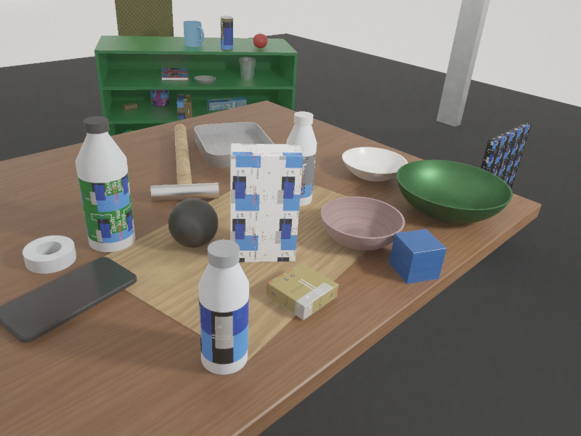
The box at (x=265, y=200) — depth? Answer: 25.8 inches.
How far is the box at (x=265, y=200) from the bottle at (x=104, y=189)? Answer: 8.3 inches.
What distance separates the bottle at (x=104, y=189) from the camera? Answer: 25.8 inches.
Along the viewing direction, how far away is the bowl at (x=373, y=163)? Answer: 39.9 inches.
Range to the surface at (x=181, y=57)? Answer: 94.5 inches.
Which is closer to the camera if you compare the surface at (x=85, y=175) and the surface at (x=448, y=219)? Answer: The surface at (x=85, y=175).
What distance separates the surface at (x=519, y=273) from the bowl at (x=373, y=163)? Answer: 57.8 inches.
